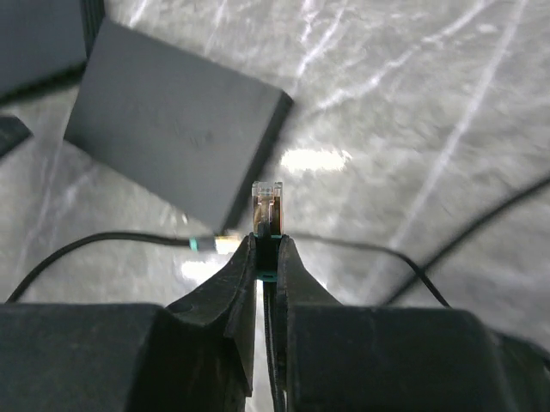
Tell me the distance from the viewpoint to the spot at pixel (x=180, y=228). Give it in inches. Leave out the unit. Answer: 10.2
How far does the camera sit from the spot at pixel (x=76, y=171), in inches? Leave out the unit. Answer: 11.5
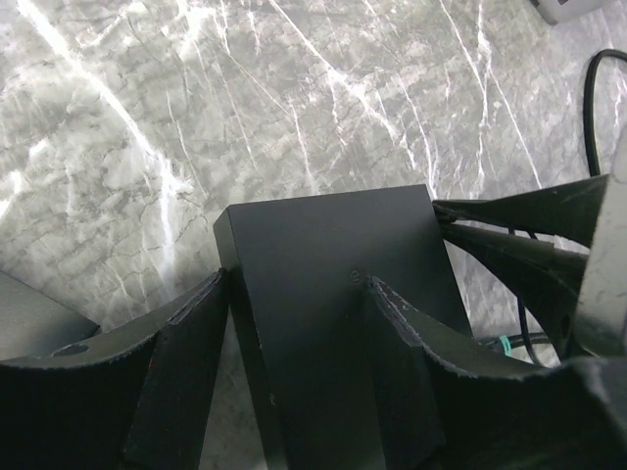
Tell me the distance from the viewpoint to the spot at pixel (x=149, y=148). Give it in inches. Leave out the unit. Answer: 6.1
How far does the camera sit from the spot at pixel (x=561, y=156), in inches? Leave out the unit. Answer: 11.7
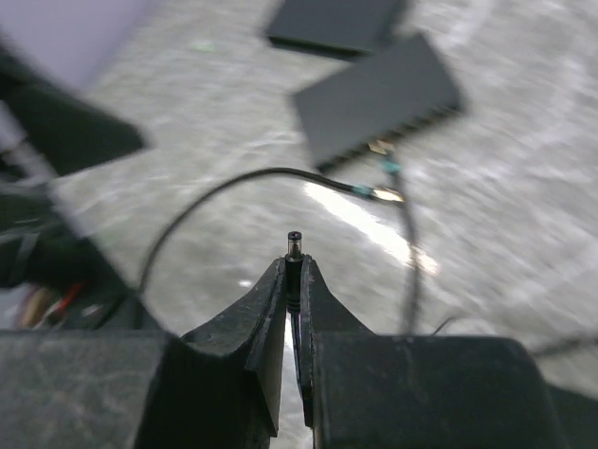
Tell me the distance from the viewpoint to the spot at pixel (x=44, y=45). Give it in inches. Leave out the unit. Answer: 22.7
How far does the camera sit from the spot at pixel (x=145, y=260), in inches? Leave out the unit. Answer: 17.7
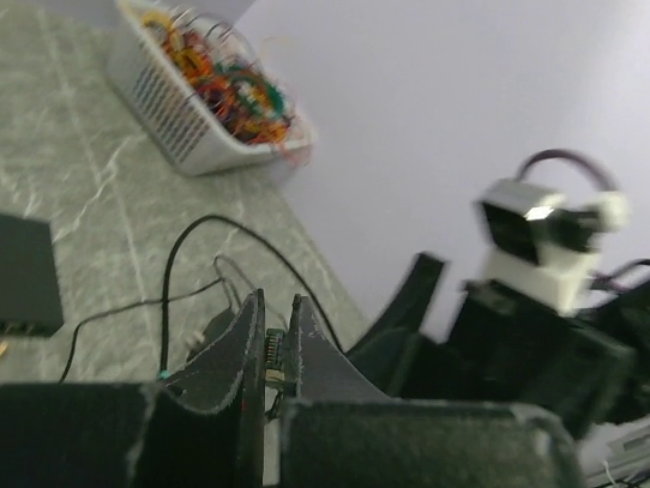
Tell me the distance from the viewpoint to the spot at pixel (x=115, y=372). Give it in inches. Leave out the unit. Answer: 15.1
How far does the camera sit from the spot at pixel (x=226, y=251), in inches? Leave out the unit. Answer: 24.4
